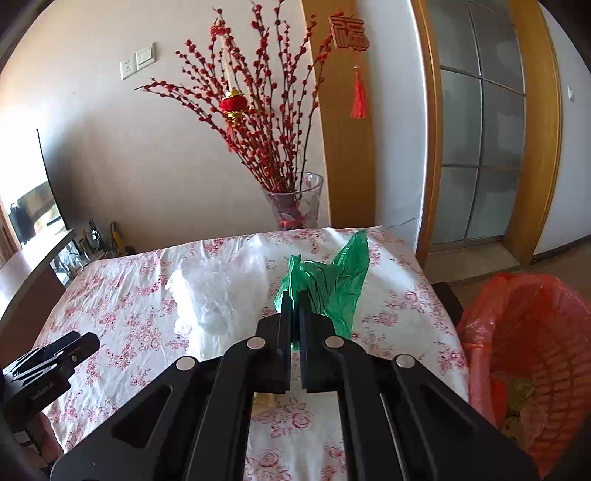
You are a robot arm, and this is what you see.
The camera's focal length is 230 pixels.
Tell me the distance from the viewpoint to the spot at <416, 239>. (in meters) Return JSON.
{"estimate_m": 0.86}

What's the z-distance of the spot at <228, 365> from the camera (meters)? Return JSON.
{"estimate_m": 0.07}

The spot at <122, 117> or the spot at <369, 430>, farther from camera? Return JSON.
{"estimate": "spot at <122, 117>"}

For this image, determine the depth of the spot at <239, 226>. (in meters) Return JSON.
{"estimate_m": 0.86}

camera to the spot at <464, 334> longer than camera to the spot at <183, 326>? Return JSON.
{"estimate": false}

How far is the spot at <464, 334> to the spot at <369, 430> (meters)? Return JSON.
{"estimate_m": 0.22}

